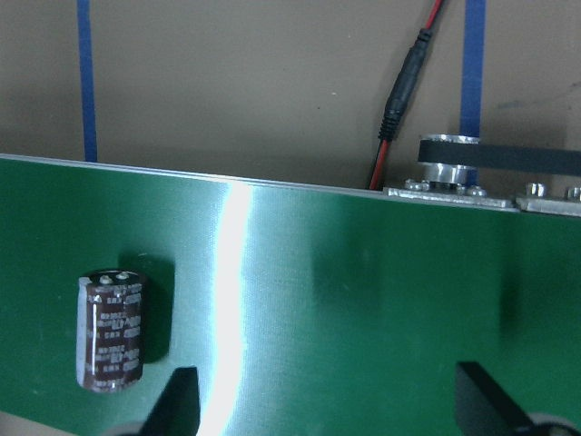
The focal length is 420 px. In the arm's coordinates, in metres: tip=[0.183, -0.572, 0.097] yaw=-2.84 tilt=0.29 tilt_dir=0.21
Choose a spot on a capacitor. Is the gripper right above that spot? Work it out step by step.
Capacitor: at (110, 353)
Where the gripper would land: (338, 345)
Offset right in the picture ≈ -0.104 m
Offset up in the picture ≈ -0.005 m
Picture right, in the arm's axes = (cos(yaw), sin(yaw)) = (cos(-2.84), sin(-2.84)) = (-0.955, -0.297)
Picture up, in the arm's axes = (-sin(yaw), cos(yaw)) = (0.297, -0.955)
Move = offset right * picture right + offset up * picture up = -0.104 * (-0.955, -0.297) + (-0.005) * (0.297, -0.955) = (0.098, 0.036) m
Goal = tip + move = (0.183, -0.572) + (0.098, 0.036) = (0.281, -0.536) m
Distance to move = sqrt(0.098^2 + 0.036^2) = 0.104 m
Lined up (within 0.02 m)? 0.104 >= 0.02, so no
